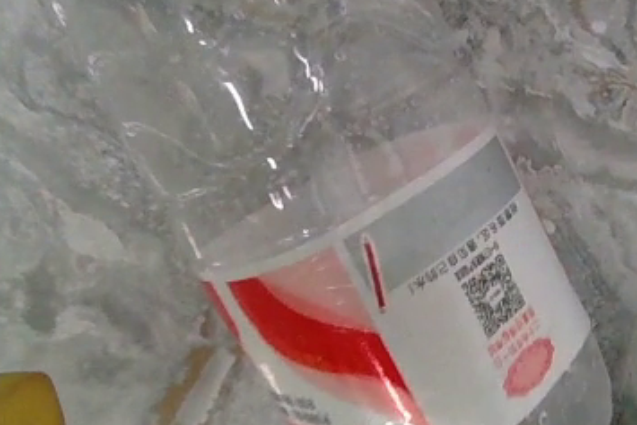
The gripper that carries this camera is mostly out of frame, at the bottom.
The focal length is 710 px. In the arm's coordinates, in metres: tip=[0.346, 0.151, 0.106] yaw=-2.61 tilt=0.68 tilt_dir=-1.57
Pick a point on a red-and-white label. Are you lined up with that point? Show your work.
Red-and-white label: at (408, 336)
Where the gripper would land if it went straight down: (334, 363)
Gap right in the image ~ 0.012 m
Gap up in the image ~ 0.005 m
Image right, in the arm's axes = (cos(yaw), sin(yaw)) = (cos(-2.61), sin(-2.61)) = (-0.862, -0.507)
Image up, in the arm's axes = (-sin(yaw), cos(yaw)) = (0.507, -0.862)
Move = gap right * image right + gap up * image up = 0.012 * (-0.862, -0.507) + 0.005 * (0.507, -0.862) = (-0.008, -0.010) m
New position = tip + move = (0.346, 0.151) + (-0.008, -0.010) = (0.338, 0.141) m
Length of the move = sqrt((-0.008)**2 + (-0.010)**2) = 0.013 m
Lined up (within 0.02 m)? 0.013 < 0.02, so yes
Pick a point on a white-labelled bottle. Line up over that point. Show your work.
White-labelled bottle: at (408, 268)
Where the gripper would land if it went straight down: (334, 363)
Gap right in the image ~ 0.012 m
Gap up in the image ~ 0.018 m
Image right, in the arm's axes = (cos(yaw), sin(yaw)) = (cos(-2.61), sin(-2.61)) = (-0.862, -0.507)
Image up, in the arm's axes = (-sin(yaw), cos(yaw)) = (0.507, -0.862)
Move = gap right * image right + gap up * image up = 0.012 * (-0.862, -0.507) + 0.018 * (0.507, -0.862) = (-0.001, -0.022) m
New position = tip + move = (0.346, 0.151) + (-0.001, -0.022) = (0.345, 0.129) m
Length of the move = sqrt((-0.001)**2 + (-0.022)**2) = 0.022 m
Already lined up (within 0.02 m)? 0.022 >= 0.02, so no
